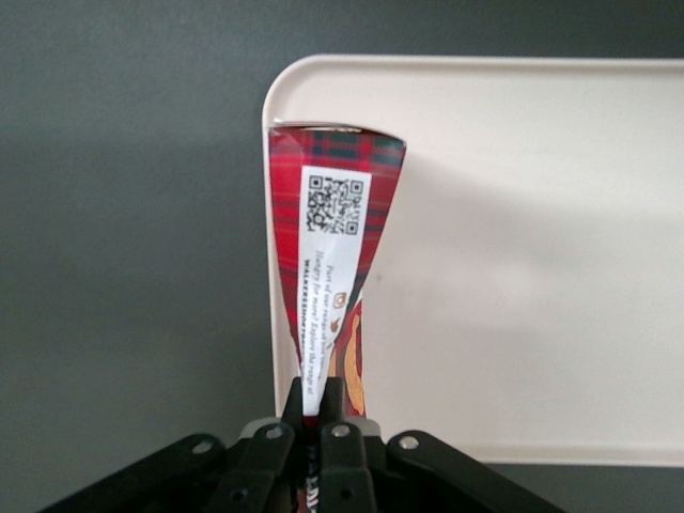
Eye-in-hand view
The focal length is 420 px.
- nearer of point (237, 431) and the cream-white tray at (534, 268): The cream-white tray at (534, 268).
- camera range to point (20, 124): 10 inches.
- red cookie box pixel: (333, 250)
